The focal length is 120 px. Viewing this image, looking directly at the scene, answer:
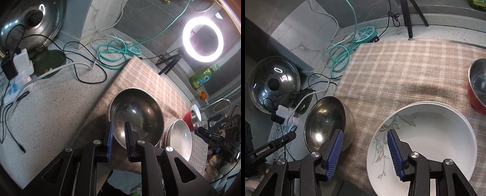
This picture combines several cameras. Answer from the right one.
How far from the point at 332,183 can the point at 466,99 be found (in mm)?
404

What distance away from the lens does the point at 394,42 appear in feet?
1.153

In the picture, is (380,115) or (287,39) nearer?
(380,115)

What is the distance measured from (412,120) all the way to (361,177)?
6.67 inches

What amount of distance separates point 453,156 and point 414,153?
13.3cm

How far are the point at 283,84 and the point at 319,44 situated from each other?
0.923ft

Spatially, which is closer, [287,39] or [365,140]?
[365,140]

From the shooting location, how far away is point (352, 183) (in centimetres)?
23.1

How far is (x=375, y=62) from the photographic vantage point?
1.145ft

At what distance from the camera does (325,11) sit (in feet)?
1.590

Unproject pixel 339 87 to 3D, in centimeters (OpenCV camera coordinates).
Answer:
(-8.1, -3.4, 37.5)

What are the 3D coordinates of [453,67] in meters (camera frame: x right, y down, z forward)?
(0.207, -0.072, 0.219)

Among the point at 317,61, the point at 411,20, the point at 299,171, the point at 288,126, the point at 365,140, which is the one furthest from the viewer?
the point at 317,61

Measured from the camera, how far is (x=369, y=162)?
18.2 cm

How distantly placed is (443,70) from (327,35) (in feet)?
1.821

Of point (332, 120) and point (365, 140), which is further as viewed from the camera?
point (332, 120)

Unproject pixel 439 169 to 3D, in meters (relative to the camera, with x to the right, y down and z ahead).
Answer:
(0.052, 0.049, 0.060)

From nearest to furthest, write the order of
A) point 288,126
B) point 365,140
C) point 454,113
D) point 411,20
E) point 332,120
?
point 454,113 → point 365,140 → point 332,120 → point 411,20 → point 288,126

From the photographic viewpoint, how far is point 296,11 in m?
0.366

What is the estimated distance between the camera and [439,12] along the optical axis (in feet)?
0.951

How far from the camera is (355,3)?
403 millimetres

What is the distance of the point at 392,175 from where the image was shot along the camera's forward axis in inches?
6.77

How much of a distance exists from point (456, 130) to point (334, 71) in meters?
0.478
